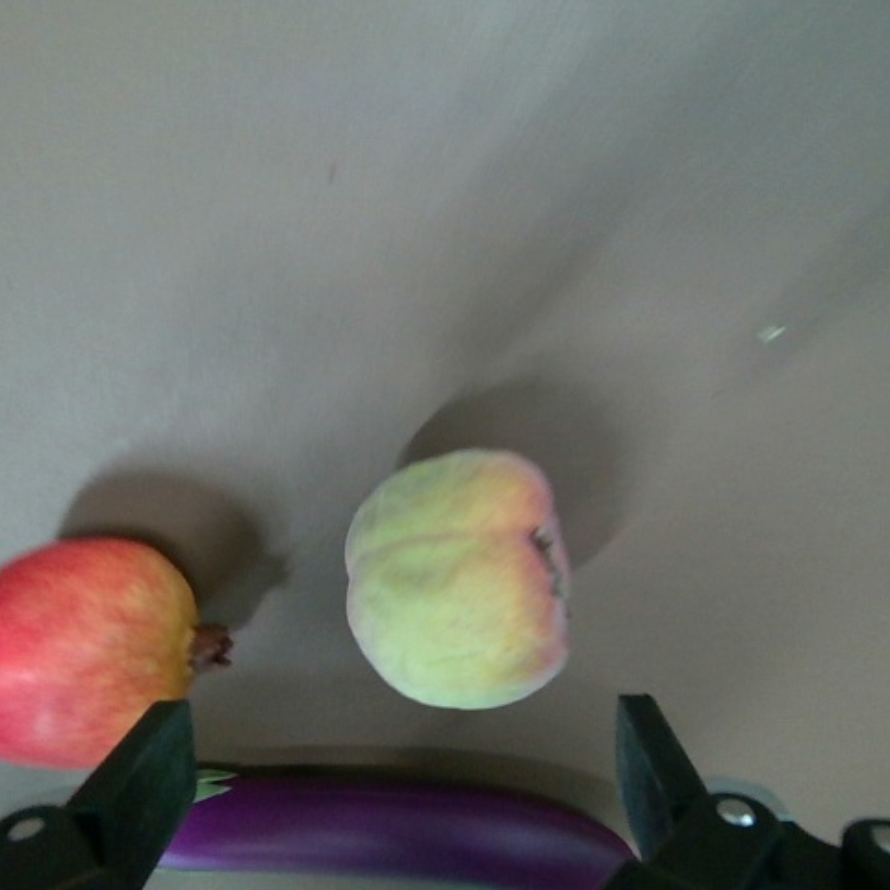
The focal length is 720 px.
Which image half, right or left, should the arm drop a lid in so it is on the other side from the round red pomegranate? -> right
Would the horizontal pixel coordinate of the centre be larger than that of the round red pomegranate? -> yes
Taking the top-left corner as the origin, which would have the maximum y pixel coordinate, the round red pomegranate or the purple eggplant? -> the purple eggplant
